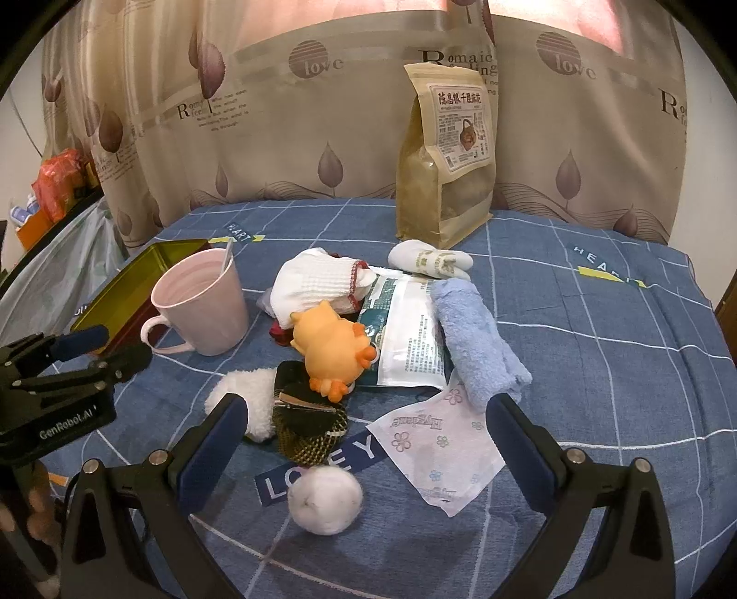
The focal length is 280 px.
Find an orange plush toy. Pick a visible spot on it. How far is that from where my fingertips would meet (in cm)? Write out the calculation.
Where the fingertips would meet: pixel (369, 390), depth ≈ 12.9 cm
Orange plush toy: pixel (333, 351), depth ≈ 18.5 cm
Ahead = object depth - fingertip depth = 18.5 - 12.9 = 5.6 cm
Right of the fingertips ≈ -2.4 cm
Down from the fingertips ≈ -1.1 cm
Straight-line distance = sqrt(ahead^2 + right^2 + down^2) = sqrt(5.6^2 + (-2.4)^2 + (-1.1)^2) = 6.2 cm
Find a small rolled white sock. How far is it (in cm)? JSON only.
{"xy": [430, 263], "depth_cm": 25.4}
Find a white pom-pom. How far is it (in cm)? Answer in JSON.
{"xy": [324, 500], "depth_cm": 13.1}
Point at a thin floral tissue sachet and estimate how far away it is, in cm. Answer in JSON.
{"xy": [437, 446], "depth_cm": 16.2}
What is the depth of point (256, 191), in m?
0.56
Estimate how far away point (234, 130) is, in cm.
45.8
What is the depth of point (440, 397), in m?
0.19
